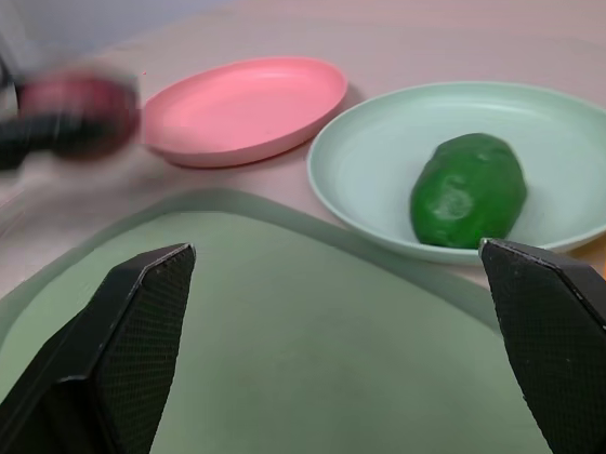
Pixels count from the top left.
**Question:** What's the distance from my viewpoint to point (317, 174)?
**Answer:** 27.9 centimetres.

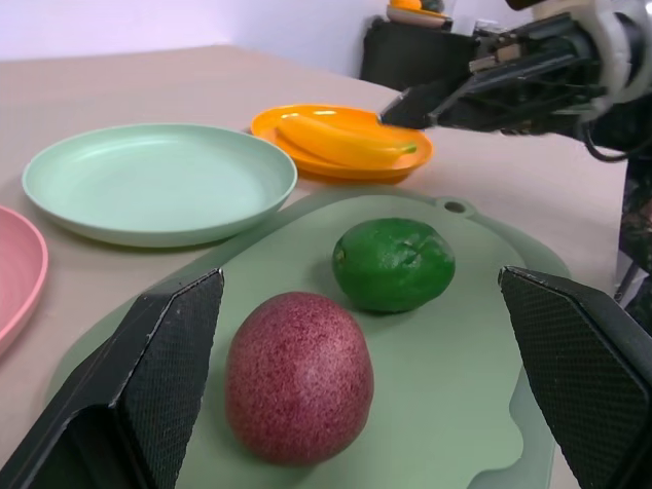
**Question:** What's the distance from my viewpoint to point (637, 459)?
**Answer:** 6.0 centimetres.

